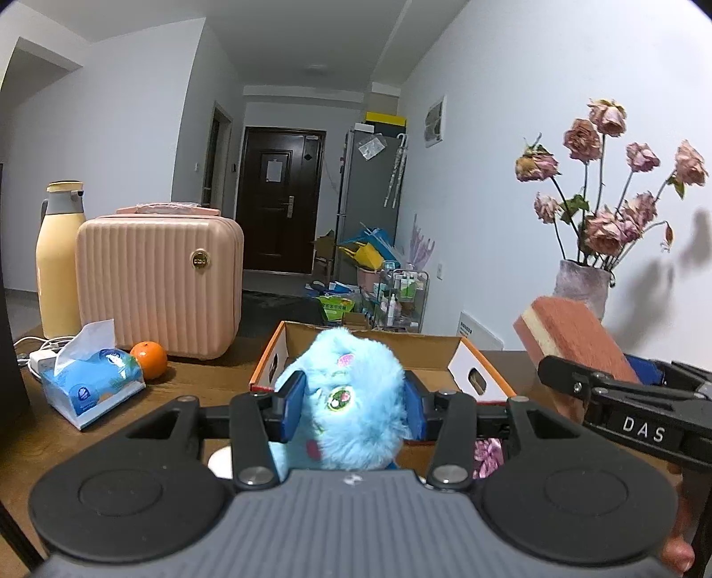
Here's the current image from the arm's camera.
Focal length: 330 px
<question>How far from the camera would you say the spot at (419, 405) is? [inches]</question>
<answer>Close to 4.3 in.</answer>
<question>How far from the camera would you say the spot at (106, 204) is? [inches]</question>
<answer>Close to 87.1 in.</answer>
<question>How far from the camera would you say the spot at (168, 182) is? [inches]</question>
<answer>Close to 89.9 in.</answer>
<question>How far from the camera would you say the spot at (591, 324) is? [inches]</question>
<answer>Close to 7.4 in.</answer>
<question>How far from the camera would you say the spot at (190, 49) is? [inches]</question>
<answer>Close to 77.8 in.</answer>
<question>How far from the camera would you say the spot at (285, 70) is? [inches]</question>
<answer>Close to 130.8 in.</answer>
